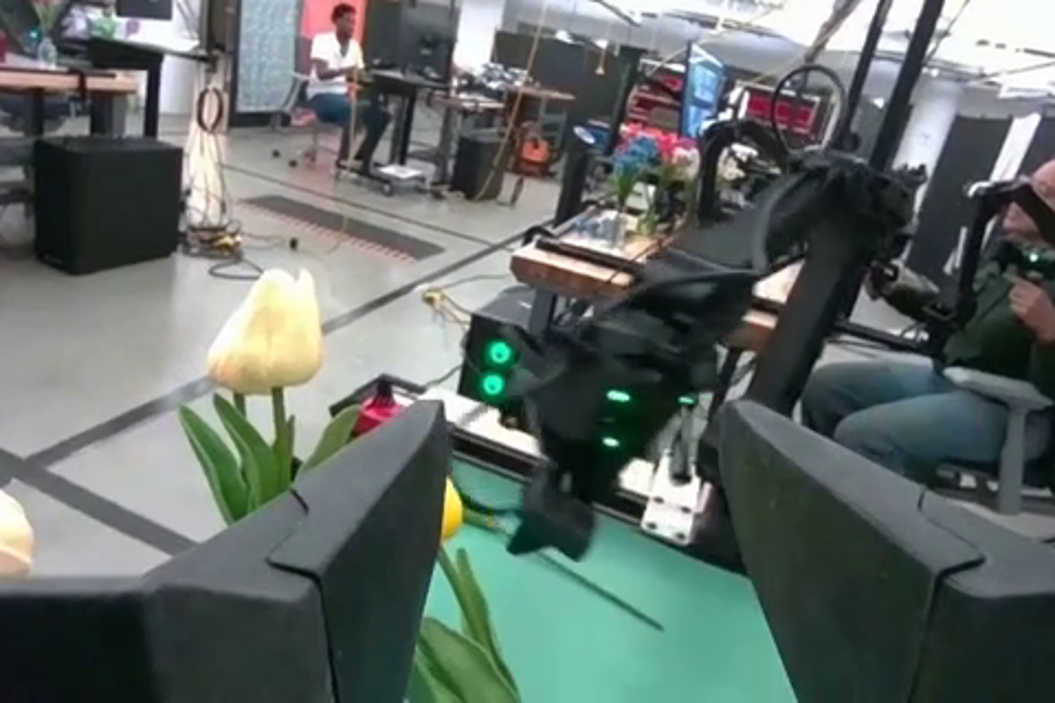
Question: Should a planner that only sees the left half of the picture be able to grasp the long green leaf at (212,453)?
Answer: Yes.

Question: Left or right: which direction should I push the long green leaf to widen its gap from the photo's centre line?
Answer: Left.

